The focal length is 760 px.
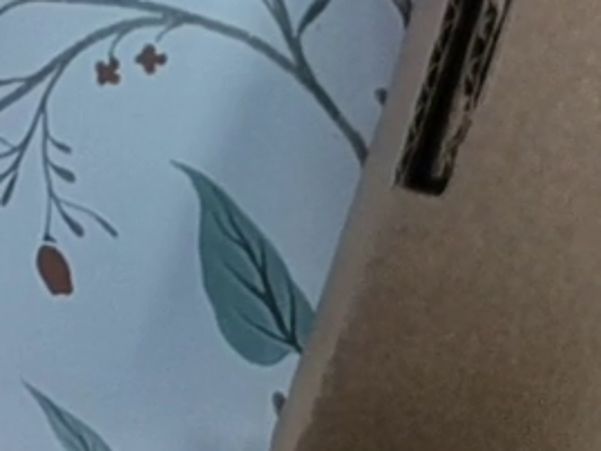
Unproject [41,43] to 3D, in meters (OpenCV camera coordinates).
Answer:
(-0.037, -0.025, 0.101)

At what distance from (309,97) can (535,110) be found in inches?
1.53

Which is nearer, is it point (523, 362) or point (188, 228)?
point (523, 362)

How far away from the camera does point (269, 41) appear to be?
0.097m

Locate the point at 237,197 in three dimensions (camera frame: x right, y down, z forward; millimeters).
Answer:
(-9, -4, 104)

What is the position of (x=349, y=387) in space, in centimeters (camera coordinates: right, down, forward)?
(0.5, 1.7, 7.9)

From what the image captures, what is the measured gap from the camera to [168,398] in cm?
11.7

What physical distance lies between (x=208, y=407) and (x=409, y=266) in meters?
0.055

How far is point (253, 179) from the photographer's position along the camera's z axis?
0.103 meters

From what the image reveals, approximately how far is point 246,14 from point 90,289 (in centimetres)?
4.8

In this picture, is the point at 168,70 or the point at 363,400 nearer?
the point at 363,400

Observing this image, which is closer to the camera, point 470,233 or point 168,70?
point 470,233

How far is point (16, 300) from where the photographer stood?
0.378ft

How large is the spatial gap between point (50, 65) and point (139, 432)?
0.196ft

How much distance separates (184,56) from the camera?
0.099 metres

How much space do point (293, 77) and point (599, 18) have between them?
0.045 meters

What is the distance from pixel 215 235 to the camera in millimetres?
107

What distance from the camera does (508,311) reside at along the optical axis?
73 millimetres

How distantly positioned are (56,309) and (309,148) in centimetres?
4.8

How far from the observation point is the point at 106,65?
10.1 centimetres

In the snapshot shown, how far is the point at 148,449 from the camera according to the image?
0.397ft
